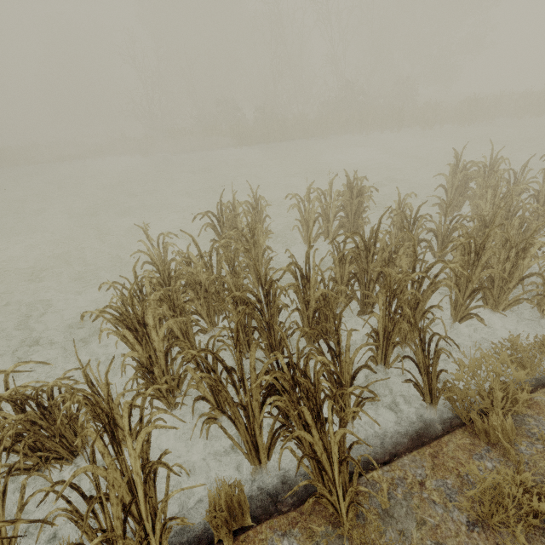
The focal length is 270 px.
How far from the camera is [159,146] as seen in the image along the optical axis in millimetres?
26984

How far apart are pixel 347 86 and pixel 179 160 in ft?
53.4

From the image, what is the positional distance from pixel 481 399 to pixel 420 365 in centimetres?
67

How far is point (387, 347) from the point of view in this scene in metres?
3.60

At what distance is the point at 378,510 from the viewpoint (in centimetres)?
238

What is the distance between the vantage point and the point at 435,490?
2.45 m

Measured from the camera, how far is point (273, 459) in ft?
10.3

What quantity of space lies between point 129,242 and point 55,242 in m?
3.22

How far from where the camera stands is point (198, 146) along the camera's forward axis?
22.8 meters

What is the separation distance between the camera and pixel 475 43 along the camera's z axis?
31.9 m

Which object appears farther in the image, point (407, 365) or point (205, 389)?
point (407, 365)

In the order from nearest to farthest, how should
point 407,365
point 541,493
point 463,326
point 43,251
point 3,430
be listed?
1. point 541,493
2. point 3,430
3. point 407,365
4. point 463,326
5. point 43,251

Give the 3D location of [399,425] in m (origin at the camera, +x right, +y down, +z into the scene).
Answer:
(1.51, 1.81, 3.22)

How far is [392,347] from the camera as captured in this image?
11.3 ft

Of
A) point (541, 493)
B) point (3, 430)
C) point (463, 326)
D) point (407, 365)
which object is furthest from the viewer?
point (463, 326)

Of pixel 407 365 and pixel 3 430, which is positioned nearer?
pixel 3 430

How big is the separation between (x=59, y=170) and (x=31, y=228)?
53.7 ft

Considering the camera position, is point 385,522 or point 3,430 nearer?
point 385,522

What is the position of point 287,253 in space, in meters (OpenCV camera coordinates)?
(0.40, -0.52, 7.34)

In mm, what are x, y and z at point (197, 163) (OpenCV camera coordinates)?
(-5415, -7862, 19578)
